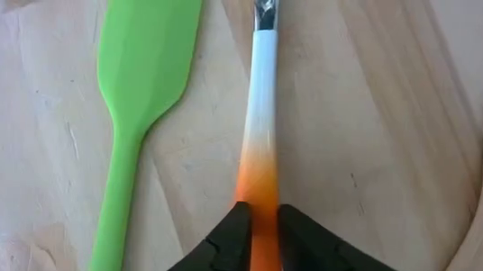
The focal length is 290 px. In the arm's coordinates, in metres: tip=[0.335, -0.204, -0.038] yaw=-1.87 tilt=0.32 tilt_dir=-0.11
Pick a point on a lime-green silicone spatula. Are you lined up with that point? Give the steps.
Lime-green silicone spatula: pixel (141, 100)
Where the gripper would land: (265, 215)
Offset right in the image ≈ -0.043 m
Offset up in the image ≈ 0.042 m
Image right, in the arm's axes = (cos(yaw), sin(yaw)) = (cos(-1.87), sin(-1.87)) = (-0.295, -0.956)
Image up, in the arm's axes = (-sin(yaw), cos(yaw)) = (0.956, -0.295)
Move = offset right × image right + offset up × image up = -0.043 × (-0.295, -0.956) + 0.042 × (0.956, -0.295) = (0.053, 0.029) m
New position = tip + move = (0.335, -0.204) + (0.053, 0.029) = (0.388, -0.175) m
Length of the move = √(0.053² + 0.029²) = 0.060 m
Lined up (within 0.02 m)? 0.060 ≥ 0.02, so no
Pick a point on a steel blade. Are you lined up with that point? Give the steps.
Steel blade: pixel (259, 162)
Where the gripper would land: (265, 215)
Offset right in the image ≈ -0.003 m
Offset up in the image ≈ 0.020 m
Image right, in the arm's axes = (cos(yaw), sin(yaw)) = (cos(-1.87), sin(-1.87)) = (-0.295, -0.956)
Image up, in the arm's axes = (-sin(yaw), cos(yaw)) = (0.956, -0.295)
Move = offset right × image right + offset up × image up = -0.003 × (-0.295, -0.956) + 0.020 × (0.956, -0.295) = (0.020, -0.003) m
New position = tip + move = (0.335, -0.204) + (0.020, -0.003) = (0.355, -0.207) m
Length of the move = √(0.020² + (-0.003)²) = 0.02022 m
Lined up (within 0.02 m)? 0.02022 ≥ 0.02, so no
